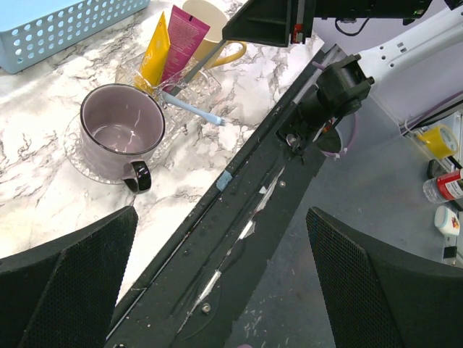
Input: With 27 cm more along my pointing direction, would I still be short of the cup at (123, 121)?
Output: no
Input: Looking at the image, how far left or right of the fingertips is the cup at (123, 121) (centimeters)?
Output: left: 13.9 cm
